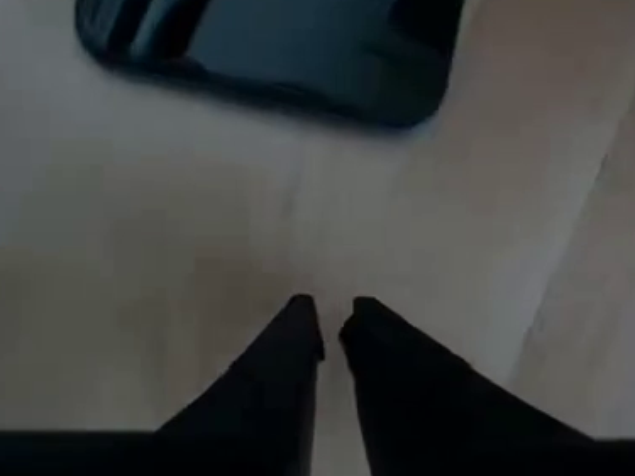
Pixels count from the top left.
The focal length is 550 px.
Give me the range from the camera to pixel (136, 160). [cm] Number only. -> 12.1
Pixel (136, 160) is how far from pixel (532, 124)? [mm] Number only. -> 89
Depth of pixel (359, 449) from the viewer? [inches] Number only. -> 4.8
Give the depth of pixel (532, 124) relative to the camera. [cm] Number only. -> 12.5
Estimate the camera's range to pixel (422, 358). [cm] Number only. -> 7.9
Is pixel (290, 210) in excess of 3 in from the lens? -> yes
